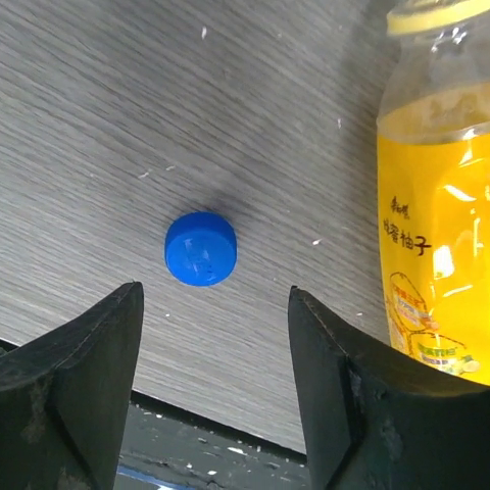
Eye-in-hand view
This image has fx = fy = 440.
<question>To list the yellow bottle near (485, 271) ahead of the blue cap near (199, 237) when naming things across the image from one edge to the other, which edge, right or left, do you begin at?</question>
<answer>Right</answer>
<question>If you walked around to the far side and faced the camera, would the yellow bottle near (485, 271) be on your left or right relative to the blue cap near (199, 237)?</question>
<answer>Left</answer>
